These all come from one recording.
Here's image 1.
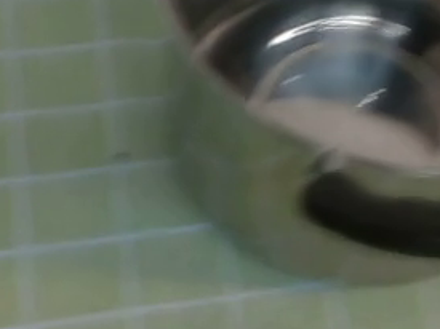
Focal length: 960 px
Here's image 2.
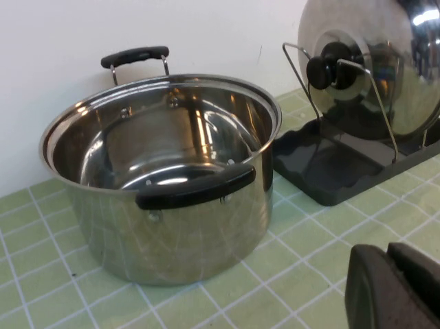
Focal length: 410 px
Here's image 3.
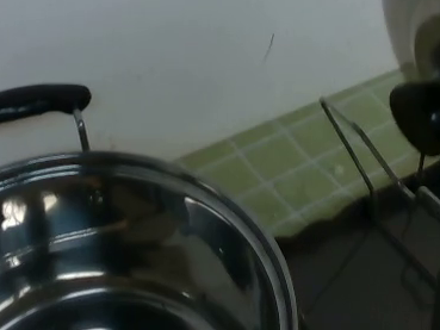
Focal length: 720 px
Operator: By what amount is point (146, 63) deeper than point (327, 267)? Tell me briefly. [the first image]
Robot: 9.4 cm, approximately.
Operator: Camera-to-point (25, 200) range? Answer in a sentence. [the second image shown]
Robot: It's 56.3 cm away.
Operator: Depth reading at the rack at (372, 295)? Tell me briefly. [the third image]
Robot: 53.8 cm, roughly.
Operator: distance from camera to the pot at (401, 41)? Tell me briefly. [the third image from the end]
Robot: 56.2 cm from the camera.
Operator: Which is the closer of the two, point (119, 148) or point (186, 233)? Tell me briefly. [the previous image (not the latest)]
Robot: point (186, 233)
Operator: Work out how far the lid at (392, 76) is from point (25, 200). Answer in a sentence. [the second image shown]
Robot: It's about 47.7 cm.
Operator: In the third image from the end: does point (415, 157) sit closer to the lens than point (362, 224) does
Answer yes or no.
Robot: No.
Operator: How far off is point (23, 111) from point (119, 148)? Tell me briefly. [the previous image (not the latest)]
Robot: roughly 12.7 cm
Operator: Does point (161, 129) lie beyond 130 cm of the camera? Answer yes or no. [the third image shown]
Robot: No.
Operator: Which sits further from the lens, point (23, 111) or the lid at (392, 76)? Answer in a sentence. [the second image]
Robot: Point (23, 111) is further away.
